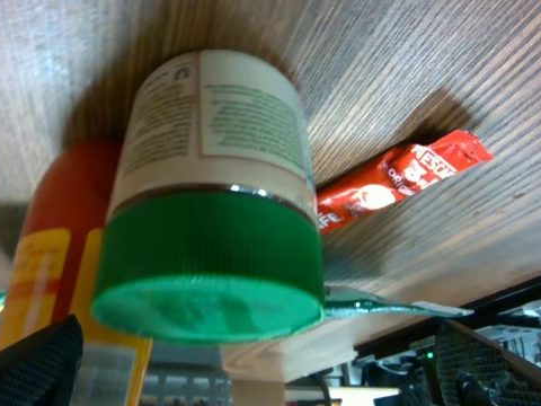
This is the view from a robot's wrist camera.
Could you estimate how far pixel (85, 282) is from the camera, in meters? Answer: It's roughly 0.123 m from the lens.
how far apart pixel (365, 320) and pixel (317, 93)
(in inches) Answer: Approximately 13.9 in.
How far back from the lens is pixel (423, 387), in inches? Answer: Roughly 18.6 in from the viewpoint.
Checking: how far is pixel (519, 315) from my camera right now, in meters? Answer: About 0.352 m.
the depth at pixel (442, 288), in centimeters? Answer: Estimated at 34.4 cm.
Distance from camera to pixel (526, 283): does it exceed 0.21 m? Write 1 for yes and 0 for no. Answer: 1
